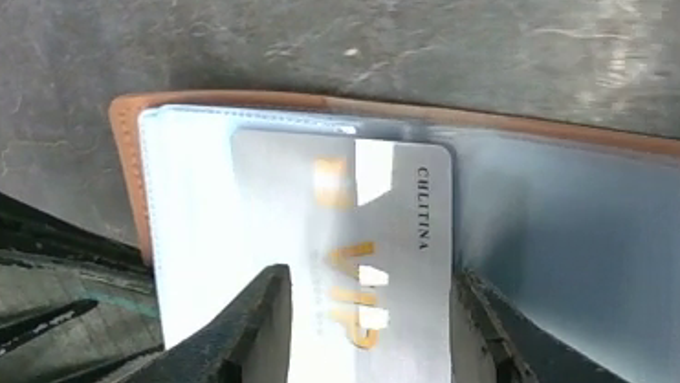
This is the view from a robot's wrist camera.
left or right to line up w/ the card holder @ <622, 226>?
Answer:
right
